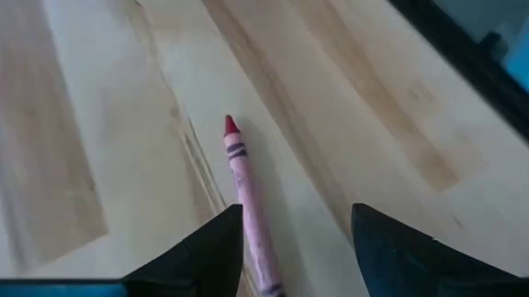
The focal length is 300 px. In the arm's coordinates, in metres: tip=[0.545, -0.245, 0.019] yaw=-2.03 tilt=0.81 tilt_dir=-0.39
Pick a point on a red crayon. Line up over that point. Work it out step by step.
Red crayon: pixel (252, 220)
Spot straight below the gripper: (301, 230)
Offset right in the image ≈ -0.020 m
Offset up in the image ≈ 0.004 m
Image right, in the arm's axes = (cos(yaw), sin(yaw)) = (cos(-2.03), sin(-2.03)) = (-0.443, -0.896)
Image up, in the arm's axes = (-sin(yaw), cos(yaw)) = (0.896, -0.443)
Move = offset right × image right + offset up × image up = -0.020 × (-0.443, -0.896) + 0.004 × (0.896, -0.443) = (0.012, 0.016) m
Target = tip + move = (0.545, -0.245) + (0.012, 0.016) = (0.557, -0.229) m
Length of the move = √(0.012² + 0.016²) = 0.02000 m
Lined up before moving (within 0.02 m)? 0.02000 ≥ 0.02, so no
